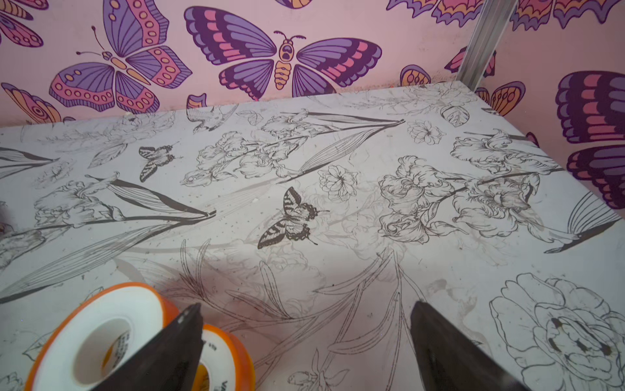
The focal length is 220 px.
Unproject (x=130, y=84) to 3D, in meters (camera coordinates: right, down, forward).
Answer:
(-0.373, -0.211, 0.462)

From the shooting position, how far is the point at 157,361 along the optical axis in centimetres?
6.8

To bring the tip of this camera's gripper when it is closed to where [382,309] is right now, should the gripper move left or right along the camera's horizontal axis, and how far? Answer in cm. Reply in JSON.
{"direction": "right", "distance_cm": 6.7}

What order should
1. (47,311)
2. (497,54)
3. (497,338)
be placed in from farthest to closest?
1. (497,54)
2. (47,311)
3. (497,338)

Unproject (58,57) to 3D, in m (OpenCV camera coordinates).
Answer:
(-0.480, -0.242, 0.422)

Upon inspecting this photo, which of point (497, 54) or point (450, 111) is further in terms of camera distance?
point (497, 54)

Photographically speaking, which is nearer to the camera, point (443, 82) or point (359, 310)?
point (359, 310)

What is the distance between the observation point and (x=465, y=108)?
0.39 meters

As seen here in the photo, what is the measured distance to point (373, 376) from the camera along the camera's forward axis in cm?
16.8

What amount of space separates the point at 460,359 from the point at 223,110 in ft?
1.60

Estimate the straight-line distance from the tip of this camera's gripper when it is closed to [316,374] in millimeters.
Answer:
111

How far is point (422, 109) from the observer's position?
0.40 metres

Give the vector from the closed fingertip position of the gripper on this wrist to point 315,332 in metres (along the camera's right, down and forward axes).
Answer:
(0.007, 0.062, 0.093)

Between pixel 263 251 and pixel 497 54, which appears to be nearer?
pixel 263 251

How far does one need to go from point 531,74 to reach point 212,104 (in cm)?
60.7

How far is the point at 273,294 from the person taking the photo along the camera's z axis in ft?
0.69

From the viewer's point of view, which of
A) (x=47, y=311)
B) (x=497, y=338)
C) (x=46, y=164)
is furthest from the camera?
(x=46, y=164)

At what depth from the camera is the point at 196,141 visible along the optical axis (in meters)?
0.39

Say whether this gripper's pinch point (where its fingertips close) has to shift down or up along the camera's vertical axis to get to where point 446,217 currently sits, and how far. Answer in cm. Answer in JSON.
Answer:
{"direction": "up", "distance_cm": 2.4}

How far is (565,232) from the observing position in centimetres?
23.0

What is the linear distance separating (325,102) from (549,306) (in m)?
0.40

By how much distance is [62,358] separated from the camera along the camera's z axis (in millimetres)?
125

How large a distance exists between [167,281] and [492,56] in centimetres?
65.4

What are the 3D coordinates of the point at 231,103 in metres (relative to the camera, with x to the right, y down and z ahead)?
(-0.174, -0.189, 0.503)

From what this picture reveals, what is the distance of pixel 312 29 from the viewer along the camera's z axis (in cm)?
42.4

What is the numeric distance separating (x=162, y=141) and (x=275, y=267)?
32.1cm

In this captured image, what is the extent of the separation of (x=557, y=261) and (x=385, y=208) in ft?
0.53
